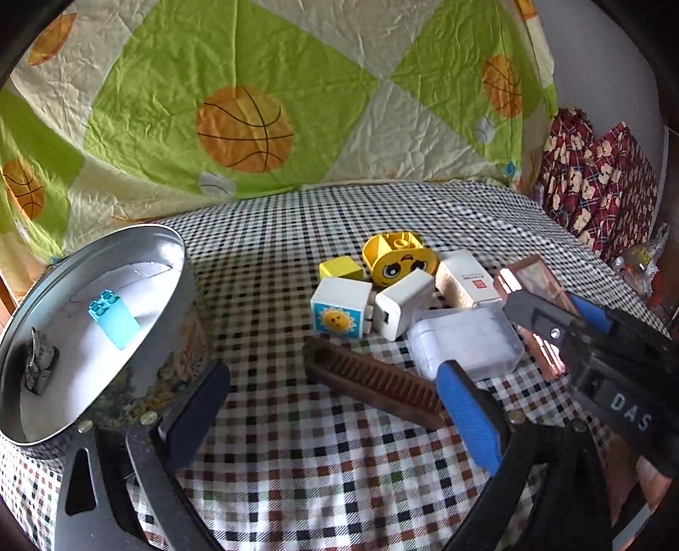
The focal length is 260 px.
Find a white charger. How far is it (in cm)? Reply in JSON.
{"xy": [403, 303], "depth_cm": 16.8}
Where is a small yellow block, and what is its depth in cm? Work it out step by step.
Position in the image: (341, 268)
Edges: (318, 268), (361, 268)
Apparent size = 361 − 318 = 43 px
Actual size ≈ 3.6 cm
Distance from the camera = focal length × actual size ÷ apparent size = 260 × 3.6 ÷ 43 = 21.8 cm
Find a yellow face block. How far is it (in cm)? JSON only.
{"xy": [401, 259], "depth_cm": 21.3}
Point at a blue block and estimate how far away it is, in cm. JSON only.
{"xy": [112, 318], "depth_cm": 15.8}
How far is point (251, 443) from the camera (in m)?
0.128
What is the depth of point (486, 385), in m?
0.149
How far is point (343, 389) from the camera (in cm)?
15.2
